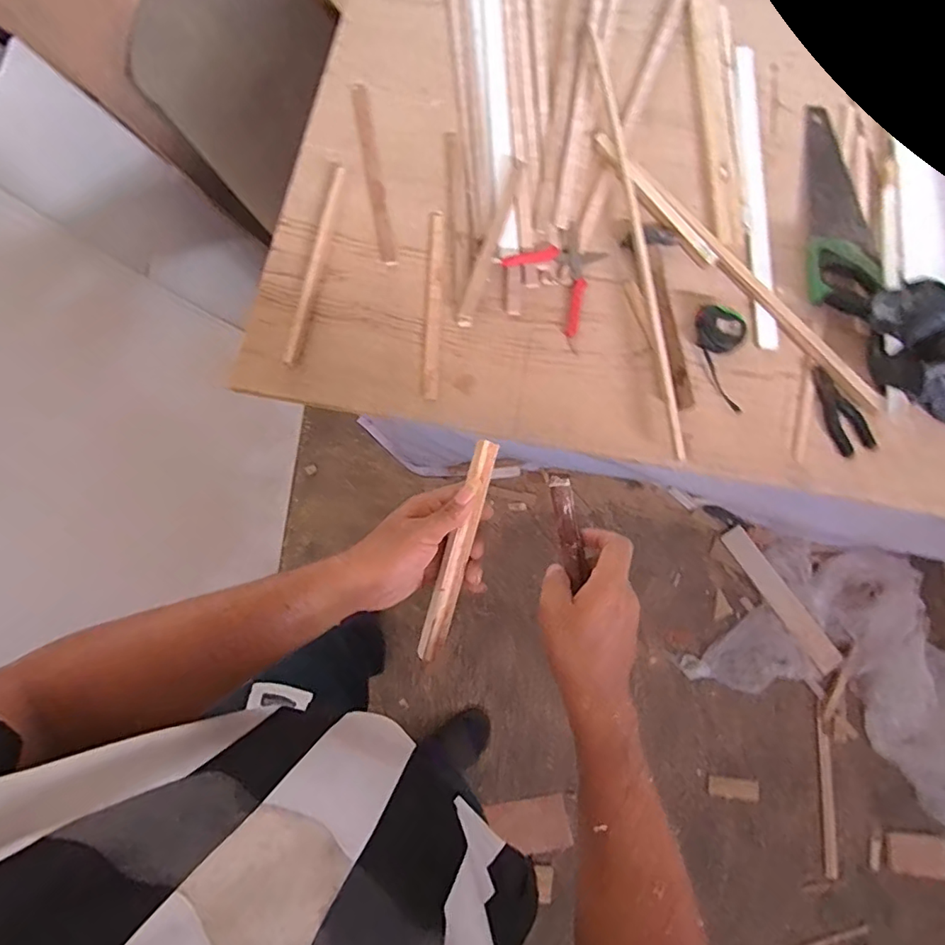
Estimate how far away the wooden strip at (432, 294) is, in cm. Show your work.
Edges: (438, 211), (429, 400)
True size across the line of sight: about 29.9 cm
Size in the image = sqrt((438 - 429)^2 + (400 - 211)^2) = 189 px
Focal length: about 540 px
Depth = focal length * true size / size in the image = 540 * 29.9 / 189 = 85.4 cm
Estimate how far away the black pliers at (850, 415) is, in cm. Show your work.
Edges: (811, 370), (854, 453)
True size across the line of sight: about 14.4 cm
Size in the image = sqrt((854 - 811)^2 + (453 - 370)^2) = 93 px
Depth = focal length * true size / size in the image = 540 * 14.4 / 93 = 83.6 cm
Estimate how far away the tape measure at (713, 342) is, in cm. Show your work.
Edges: (733, 311), (727, 404)
True size across the line of sight: about 14.4 cm
Size in the image = sqrt((733 - 727)^2 + (404 - 311)^2) = 93 px
Depth = focal length * true size / size in the image = 540 * 14.4 / 93 = 83.6 cm
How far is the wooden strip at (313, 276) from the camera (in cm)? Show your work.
Edges: (341, 166), (290, 365)
True size across the line of sight: about 32.6 cm
Size in the image = sqrt((341 - 290)^2 + (365 - 166)^2) = 205 px
Depth = focal length * true size / size in the image = 540 * 32.6 / 205 = 85.9 cm
